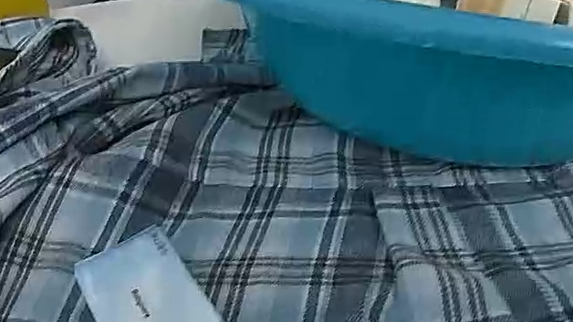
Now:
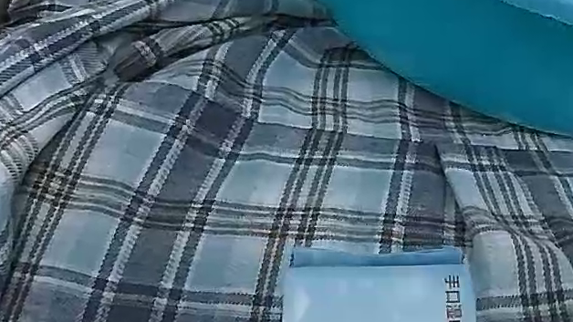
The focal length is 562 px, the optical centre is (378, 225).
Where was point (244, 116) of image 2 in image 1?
[190, 179]
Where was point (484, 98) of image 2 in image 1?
[422, 140]
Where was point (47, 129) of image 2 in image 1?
[12, 200]
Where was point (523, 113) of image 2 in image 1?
[462, 150]
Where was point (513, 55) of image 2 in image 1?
[424, 92]
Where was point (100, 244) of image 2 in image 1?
[59, 299]
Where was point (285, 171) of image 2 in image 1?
[226, 227]
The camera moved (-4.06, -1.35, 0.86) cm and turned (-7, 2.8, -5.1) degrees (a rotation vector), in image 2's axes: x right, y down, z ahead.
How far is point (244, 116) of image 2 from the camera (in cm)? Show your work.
Same point in image 1: (190, 179)
Lens distortion: too large to triangulate
Depth ≈ 24.6 cm
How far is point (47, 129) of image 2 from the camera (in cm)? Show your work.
Same point in image 1: (12, 200)
Lens distortion: too large to triangulate
Depth ≈ 18.9 cm
